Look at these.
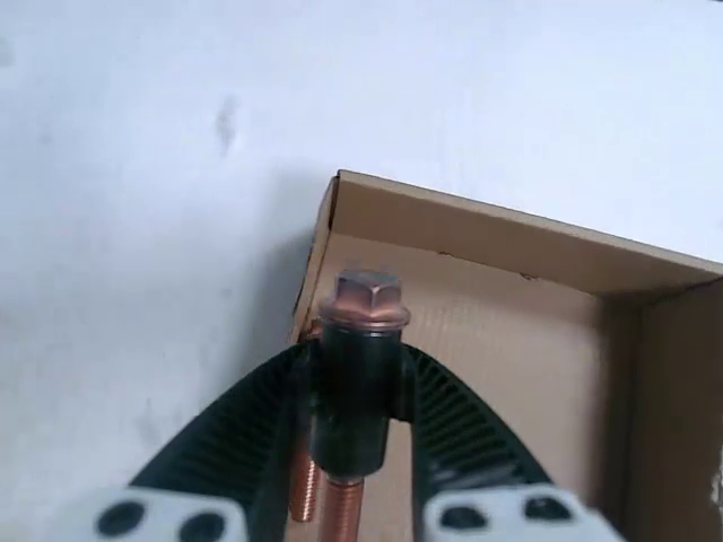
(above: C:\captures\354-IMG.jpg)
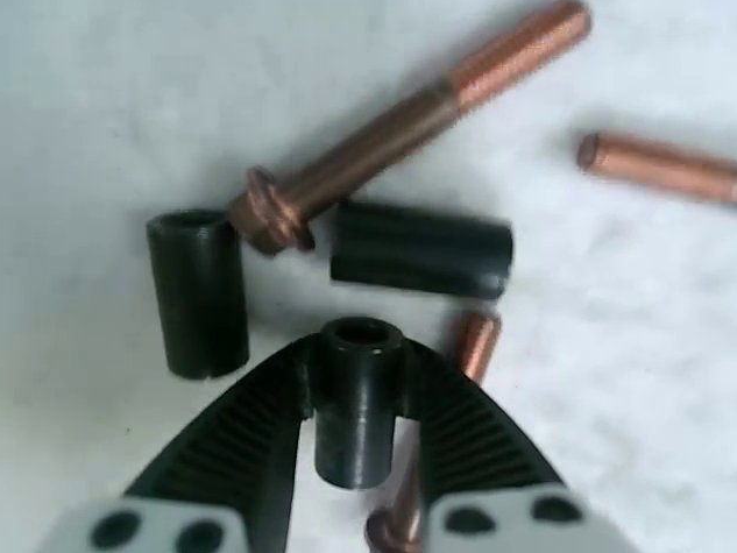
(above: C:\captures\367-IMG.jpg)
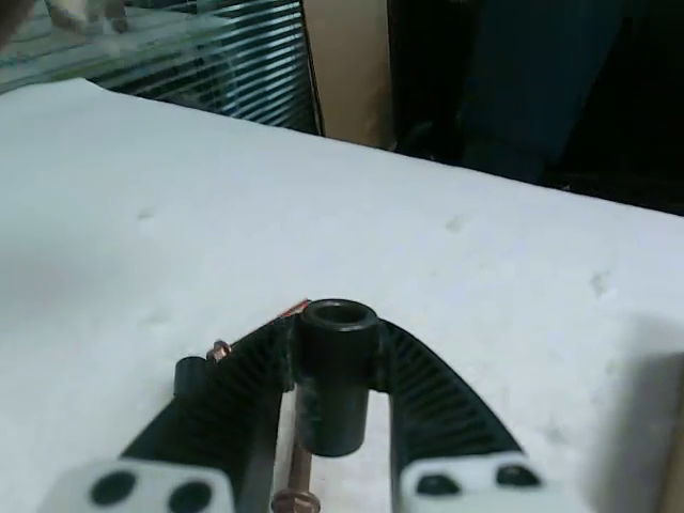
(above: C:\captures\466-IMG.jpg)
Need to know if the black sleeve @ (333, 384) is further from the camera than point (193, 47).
no
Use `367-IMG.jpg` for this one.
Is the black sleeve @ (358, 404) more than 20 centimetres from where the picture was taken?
no
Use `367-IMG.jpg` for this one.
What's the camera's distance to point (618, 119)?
11.1 centimetres
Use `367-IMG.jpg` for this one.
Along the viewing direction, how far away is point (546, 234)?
12.2 centimetres
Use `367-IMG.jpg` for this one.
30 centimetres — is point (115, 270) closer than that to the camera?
yes
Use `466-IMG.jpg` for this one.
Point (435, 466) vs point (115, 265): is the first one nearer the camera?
yes
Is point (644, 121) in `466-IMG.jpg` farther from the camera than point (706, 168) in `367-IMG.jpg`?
yes
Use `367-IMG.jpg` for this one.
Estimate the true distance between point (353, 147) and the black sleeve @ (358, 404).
5.4 centimetres
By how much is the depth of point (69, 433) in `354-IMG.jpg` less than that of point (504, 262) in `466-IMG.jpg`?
12.0 centimetres
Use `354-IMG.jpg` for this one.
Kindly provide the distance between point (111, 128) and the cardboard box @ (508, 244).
16.5 centimetres
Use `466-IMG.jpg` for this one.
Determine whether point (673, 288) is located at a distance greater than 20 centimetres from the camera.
yes
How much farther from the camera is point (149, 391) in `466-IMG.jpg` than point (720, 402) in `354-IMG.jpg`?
6.3 centimetres
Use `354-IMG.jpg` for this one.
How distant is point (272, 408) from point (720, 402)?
16.2 centimetres
